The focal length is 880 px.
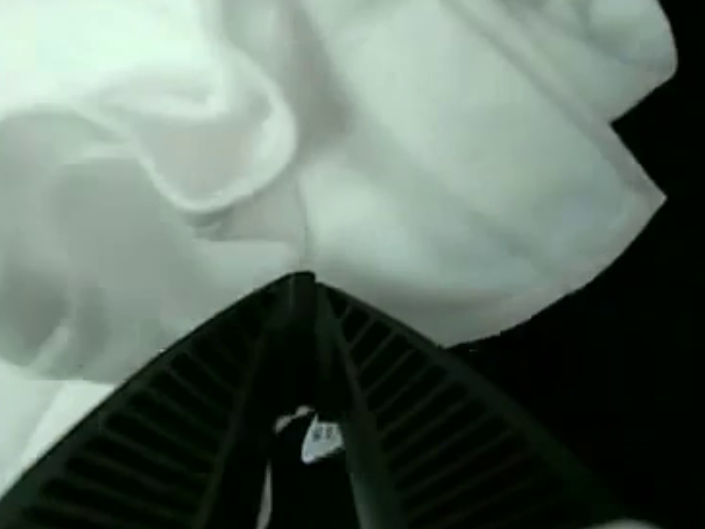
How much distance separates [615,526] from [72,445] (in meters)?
0.062

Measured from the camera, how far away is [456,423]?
0.109 meters

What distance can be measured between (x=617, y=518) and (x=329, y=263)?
6.5cm

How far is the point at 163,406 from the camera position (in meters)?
0.112

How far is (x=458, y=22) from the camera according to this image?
0.416 feet

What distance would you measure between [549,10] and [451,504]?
0.243ft

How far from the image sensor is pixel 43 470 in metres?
0.103

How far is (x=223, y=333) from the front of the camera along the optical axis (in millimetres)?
126

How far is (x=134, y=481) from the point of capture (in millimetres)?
101

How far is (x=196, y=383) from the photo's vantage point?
4.60 inches

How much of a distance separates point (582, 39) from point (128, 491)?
0.089 meters

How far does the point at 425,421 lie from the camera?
0.359 feet

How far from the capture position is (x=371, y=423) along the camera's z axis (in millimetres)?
110

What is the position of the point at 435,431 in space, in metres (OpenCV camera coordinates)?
(0.010, 0.020, 0.108)

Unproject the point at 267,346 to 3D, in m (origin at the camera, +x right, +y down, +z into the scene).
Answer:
(-0.012, 0.011, 0.124)

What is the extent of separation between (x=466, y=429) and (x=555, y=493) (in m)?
0.014

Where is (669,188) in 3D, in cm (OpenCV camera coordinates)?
(5.3, -1.3, 14.6)
